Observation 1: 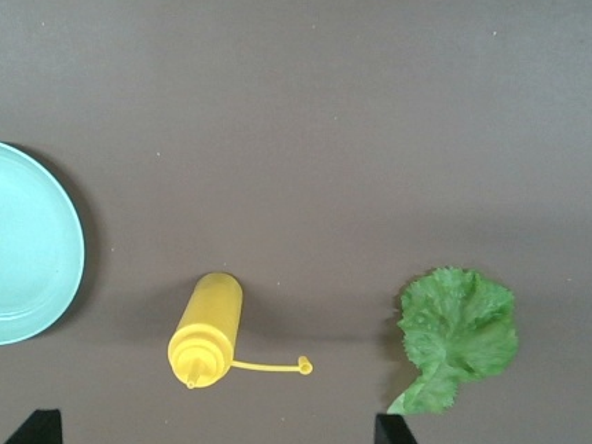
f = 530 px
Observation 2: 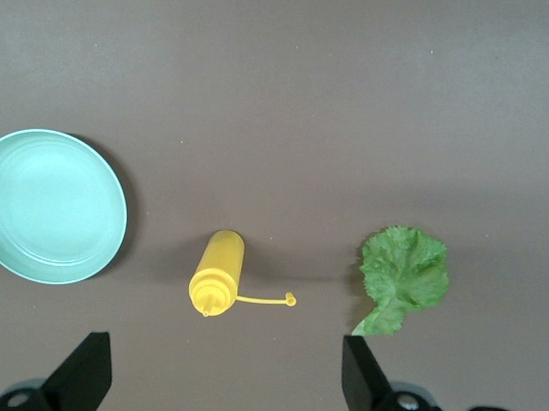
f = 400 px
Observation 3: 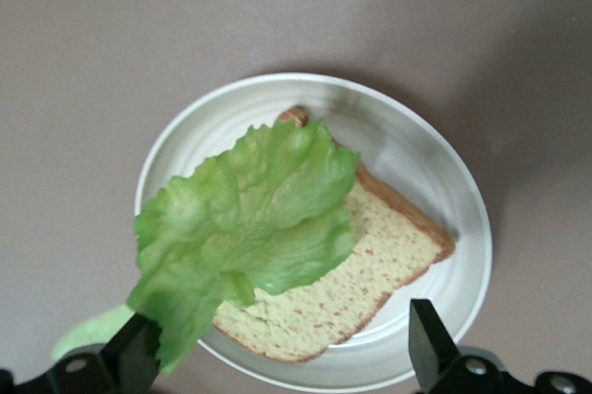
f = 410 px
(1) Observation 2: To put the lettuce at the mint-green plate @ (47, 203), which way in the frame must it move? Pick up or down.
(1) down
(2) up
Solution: 2
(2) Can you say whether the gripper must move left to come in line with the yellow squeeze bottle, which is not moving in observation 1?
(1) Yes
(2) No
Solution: 1
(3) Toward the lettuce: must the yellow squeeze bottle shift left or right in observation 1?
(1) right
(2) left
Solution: 1
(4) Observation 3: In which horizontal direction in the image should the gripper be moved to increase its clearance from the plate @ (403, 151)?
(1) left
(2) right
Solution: 1
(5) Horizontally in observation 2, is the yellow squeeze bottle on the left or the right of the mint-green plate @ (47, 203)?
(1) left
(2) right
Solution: 2
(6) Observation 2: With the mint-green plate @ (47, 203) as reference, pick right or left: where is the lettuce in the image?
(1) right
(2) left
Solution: 1
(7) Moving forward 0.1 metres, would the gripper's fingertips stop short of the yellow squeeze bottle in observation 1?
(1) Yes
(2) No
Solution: 1
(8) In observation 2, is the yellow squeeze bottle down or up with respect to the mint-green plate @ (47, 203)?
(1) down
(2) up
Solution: 1
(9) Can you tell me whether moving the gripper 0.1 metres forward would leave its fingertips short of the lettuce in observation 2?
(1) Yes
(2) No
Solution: 1
